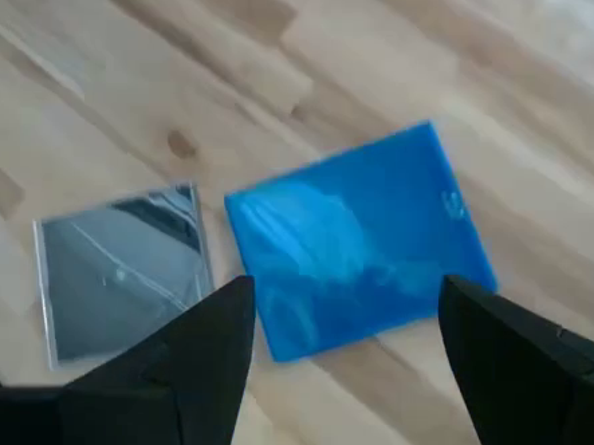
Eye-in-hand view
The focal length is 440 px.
Question: Is pixel (91, 341) in excess of 20 cm from the lens? Write 1 for yes and 0 for no.
Answer: 1

Question: Depth of pixel (456, 421) from the viewer (cm)? Tell me briefly.
Answer: From the viewpoint of this photo, pixel (456, 421) is 31.1 cm away.

Question: Based on this photo, what's the distance between pixel (345, 195) and pixel (77, 77) (cm)? Tell me briefly.
Answer: In the real scene, pixel (345, 195) and pixel (77, 77) are separated by 27.1 cm, point to point.

Question: Could you estimate how far pixel (347, 157) is from the camera (cm)? Tell me briefly.
Answer: In this image, the depth of pixel (347, 157) is roughly 33.9 cm.

